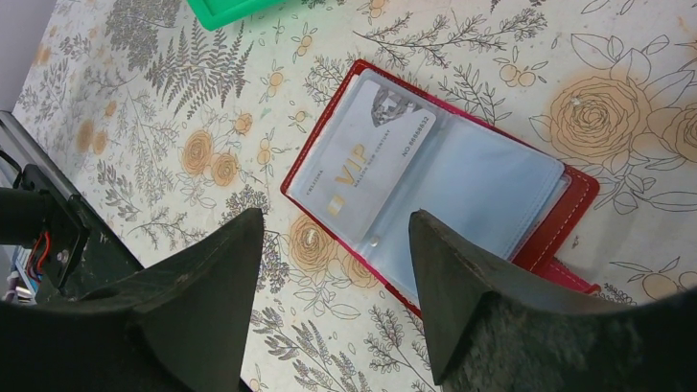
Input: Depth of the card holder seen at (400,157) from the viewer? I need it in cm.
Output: 23 cm.
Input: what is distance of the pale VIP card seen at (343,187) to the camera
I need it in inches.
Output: 10 in.
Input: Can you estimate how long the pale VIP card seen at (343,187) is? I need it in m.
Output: 0.09 m.
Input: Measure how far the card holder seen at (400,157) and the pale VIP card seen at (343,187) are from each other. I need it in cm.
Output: 4 cm.
